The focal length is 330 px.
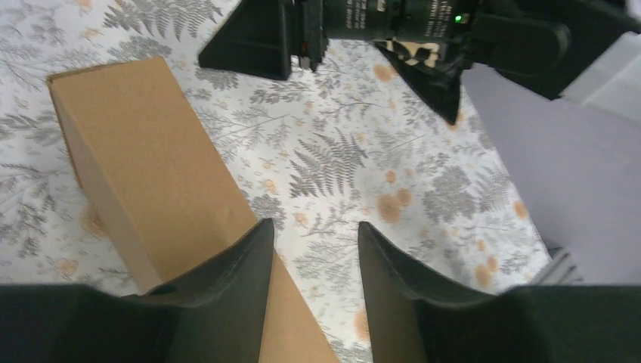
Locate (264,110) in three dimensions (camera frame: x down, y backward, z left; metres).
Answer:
(-0.104, -0.450, 0.079)

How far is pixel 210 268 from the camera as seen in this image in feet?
0.288

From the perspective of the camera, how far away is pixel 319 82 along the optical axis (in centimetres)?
51.8

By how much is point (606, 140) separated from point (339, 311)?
62.1 cm

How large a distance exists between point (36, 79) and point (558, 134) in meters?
0.860

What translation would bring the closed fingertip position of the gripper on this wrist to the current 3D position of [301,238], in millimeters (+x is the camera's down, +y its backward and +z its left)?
(49, -264, 23)

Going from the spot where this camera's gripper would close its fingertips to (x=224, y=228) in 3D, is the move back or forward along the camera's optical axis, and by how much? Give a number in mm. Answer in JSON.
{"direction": "forward", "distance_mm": 37}

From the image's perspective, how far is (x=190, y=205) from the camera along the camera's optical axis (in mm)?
181

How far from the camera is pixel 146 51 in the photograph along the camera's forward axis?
0.393 m

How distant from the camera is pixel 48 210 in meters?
0.296

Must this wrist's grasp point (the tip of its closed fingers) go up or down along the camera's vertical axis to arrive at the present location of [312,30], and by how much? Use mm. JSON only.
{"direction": "up", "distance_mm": 128}

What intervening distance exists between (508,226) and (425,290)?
2.212 feet

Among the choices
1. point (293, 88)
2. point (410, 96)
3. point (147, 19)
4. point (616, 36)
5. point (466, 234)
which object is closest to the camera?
point (616, 36)

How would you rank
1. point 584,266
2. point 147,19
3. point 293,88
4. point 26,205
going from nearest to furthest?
point 26,205 < point 147,19 < point 293,88 < point 584,266

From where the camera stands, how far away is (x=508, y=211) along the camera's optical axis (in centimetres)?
66.4

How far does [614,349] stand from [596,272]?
34.97 inches

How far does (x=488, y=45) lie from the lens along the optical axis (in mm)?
208

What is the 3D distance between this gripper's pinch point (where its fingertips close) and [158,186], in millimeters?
93

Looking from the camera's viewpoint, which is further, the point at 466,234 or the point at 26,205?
the point at 466,234

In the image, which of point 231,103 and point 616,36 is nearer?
point 616,36

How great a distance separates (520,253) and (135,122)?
69.6 centimetres

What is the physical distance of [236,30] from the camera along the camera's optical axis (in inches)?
9.43

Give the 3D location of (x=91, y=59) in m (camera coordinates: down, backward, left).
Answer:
(-0.140, -0.358, 0.257)

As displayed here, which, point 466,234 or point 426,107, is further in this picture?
point 426,107

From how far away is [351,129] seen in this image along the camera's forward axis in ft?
1.705

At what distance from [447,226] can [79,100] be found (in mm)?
529

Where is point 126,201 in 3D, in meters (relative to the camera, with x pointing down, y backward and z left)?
(0.009, -0.167, 0.101)
